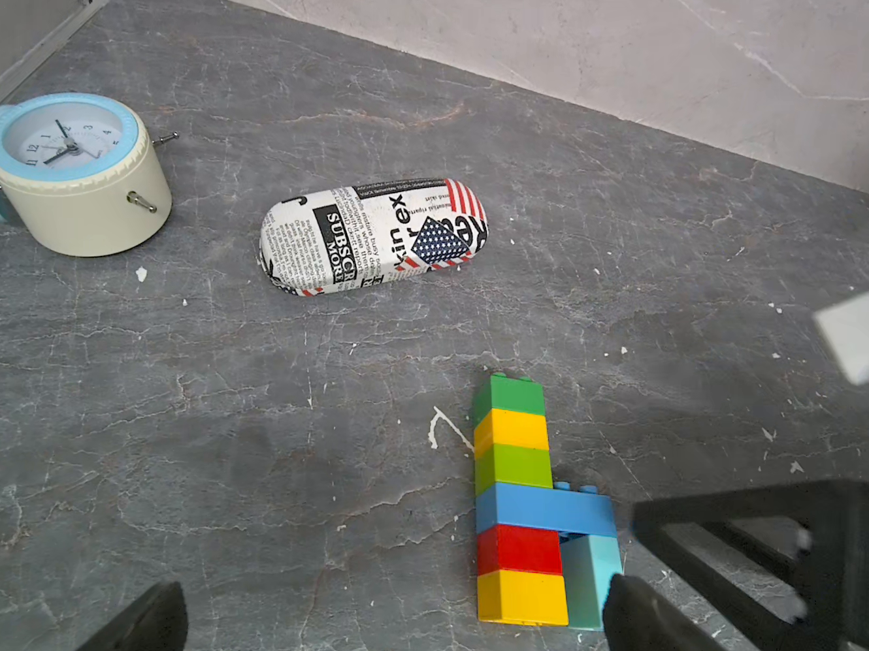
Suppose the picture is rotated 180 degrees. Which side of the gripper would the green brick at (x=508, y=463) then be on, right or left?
Left
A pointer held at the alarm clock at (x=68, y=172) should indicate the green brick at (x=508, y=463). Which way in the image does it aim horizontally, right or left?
Right
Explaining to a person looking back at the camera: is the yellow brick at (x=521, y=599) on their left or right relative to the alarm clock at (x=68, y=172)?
Left
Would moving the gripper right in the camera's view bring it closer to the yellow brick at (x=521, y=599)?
Yes
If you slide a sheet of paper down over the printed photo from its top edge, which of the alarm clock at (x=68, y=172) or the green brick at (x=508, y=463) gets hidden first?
The alarm clock
